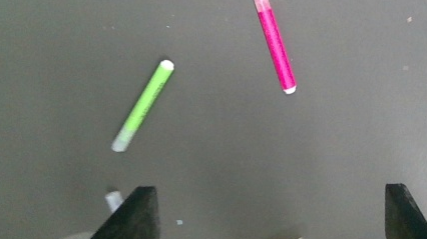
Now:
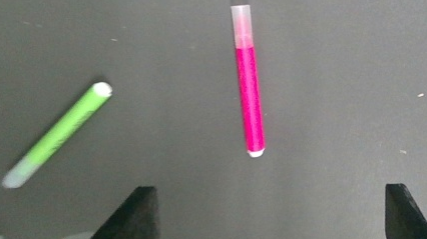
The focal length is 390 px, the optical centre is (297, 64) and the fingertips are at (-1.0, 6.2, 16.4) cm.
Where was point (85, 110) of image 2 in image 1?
[158, 83]
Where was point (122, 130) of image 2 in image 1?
[188, 94]
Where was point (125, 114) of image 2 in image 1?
[187, 81]
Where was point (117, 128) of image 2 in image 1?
[184, 93]
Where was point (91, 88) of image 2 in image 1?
[159, 66]
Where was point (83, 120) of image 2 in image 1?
[158, 91]
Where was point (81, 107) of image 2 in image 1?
[155, 81]
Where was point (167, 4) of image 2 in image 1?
out of view
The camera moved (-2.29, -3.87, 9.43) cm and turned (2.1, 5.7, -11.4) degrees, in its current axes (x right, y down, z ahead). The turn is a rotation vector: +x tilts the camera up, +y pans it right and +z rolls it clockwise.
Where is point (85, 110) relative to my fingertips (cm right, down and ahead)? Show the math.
Same point in image 1: (158, 83)
Lens distortion: small
Without the rotation = (158, 83) rotated by (-2.1, -5.7, 11.4) degrees = (110, 65)
Disparity in y = 65 - 110 = -45 px
Pixels from centre = 65 - 64 = 1 px
Depth = (focal length * move down - pixels from centre * move ahead) / disparity = (390 * (-3.87) - 1 * 9.43) / (-45) = (-1509.3 - 9.43) / (-45) = -1518.73 / (-45) = 33.7 cm
Right of the camera ~ -18.5 cm
Down from the camera ~ 4.1 cm
Offset = (right, down, depth) - fingertips = (-18.5, 4.1, 33.7) - (-1.0, 6.2, 16.4) = (-17.5, -2.1, 17.3) cm
If I closed now, would that point be between the fingertips? no
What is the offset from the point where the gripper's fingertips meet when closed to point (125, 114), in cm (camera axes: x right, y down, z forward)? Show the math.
Same point in image 1: (187, 81)
Lens distortion: small
Without the rotation = (187, 81) rotated by (-2.1, -5.7, 11.4) degrees = (141, 69)
Disparity in y = 69 - 114 = -45 px
Pixels from centre = 69 - 64 = 5 px
Depth = (focal length * move down - pixels from centre * move ahead) / disparity = (390 * (-3.87) - 5 * 9.43) / (-45) = (-1509.3 - 47.15) / (-45) = -1556.45 / (-45) = 34.6 cm
Right of the camera = (x - centre x) * depth / focal length = (125 - 297) * 34.6 / 390 = -15.3 cm
Down from the camera = (y - centre y) * depth / focal length = (114 - 64) * 34.6 / 390 = 4.4 cm
Offset = (right, down, depth) - fingertips = (-15.3, 4.4, 34.6) - (-1.0, 6.2, 16.4) = (-14.3, -1.8, 18.2) cm
If I closed now, would that point be between the fingertips? no
